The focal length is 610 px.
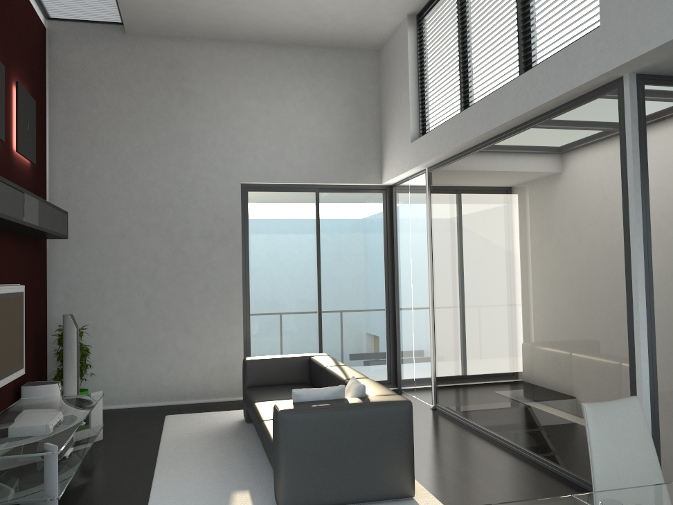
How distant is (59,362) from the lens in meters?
6.62

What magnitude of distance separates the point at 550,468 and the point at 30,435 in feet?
12.4

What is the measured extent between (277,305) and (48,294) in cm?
269

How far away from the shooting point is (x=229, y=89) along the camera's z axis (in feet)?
25.3

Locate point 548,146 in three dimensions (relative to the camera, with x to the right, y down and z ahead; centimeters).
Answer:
(159, -80, 461)

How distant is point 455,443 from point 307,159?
4.06 metres

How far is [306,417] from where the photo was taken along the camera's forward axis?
3931 mm

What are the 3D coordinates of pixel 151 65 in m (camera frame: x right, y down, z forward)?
(-2.27, -2.29, 7.52)

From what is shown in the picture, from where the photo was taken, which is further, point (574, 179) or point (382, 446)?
point (574, 179)

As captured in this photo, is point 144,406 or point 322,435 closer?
point 322,435

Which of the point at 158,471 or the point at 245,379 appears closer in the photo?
the point at 158,471

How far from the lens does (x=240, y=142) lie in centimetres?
773

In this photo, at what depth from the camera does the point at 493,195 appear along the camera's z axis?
17.9ft

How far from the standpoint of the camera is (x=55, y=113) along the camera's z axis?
7241 mm

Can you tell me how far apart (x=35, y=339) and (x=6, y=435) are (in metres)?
2.42

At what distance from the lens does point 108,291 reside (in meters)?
7.30

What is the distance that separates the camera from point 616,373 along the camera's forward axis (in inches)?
154

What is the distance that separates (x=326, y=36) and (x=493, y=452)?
5.25m

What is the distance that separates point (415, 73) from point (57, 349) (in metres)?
5.23

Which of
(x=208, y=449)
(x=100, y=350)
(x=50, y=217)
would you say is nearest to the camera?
(x=208, y=449)

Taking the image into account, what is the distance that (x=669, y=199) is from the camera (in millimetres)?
3775

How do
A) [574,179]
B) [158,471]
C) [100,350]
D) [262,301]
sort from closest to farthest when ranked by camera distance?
[574,179] → [158,471] → [100,350] → [262,301]

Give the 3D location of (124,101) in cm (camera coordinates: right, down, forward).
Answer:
(-256, -183, 742)
